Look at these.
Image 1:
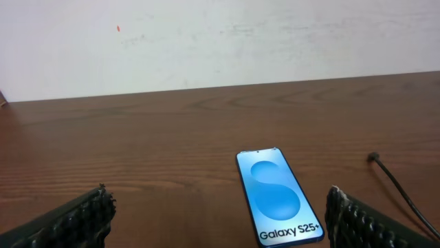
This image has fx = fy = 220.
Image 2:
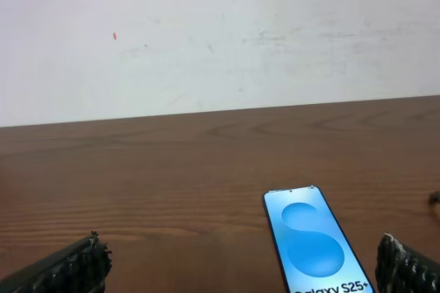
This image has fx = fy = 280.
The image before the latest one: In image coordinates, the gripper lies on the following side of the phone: left.
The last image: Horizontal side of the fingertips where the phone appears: right
